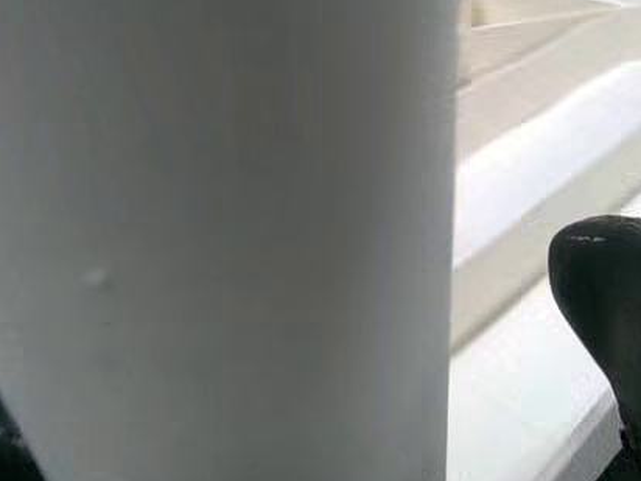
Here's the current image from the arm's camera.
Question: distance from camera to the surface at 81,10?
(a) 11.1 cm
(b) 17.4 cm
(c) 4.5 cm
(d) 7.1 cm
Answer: (d) 7.1 cm

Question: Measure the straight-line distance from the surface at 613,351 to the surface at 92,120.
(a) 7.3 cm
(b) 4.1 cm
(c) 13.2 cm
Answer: (a) 7.3 cm

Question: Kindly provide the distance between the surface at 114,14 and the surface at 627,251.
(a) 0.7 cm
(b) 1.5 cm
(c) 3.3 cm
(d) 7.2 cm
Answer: (d) 7.2 cm

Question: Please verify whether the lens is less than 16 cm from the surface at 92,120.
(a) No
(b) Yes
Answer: (b) Yes

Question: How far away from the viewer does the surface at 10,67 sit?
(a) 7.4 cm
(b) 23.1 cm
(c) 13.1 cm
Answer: (a) 7.4 cm

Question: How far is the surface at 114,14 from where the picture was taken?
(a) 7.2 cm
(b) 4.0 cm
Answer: (a) 7.2 cm

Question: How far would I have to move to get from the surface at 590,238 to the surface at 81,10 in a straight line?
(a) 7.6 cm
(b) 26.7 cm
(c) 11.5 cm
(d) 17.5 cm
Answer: (a) 7.6 cm

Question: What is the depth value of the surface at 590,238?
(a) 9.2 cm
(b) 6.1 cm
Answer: (a) 9.2 cm

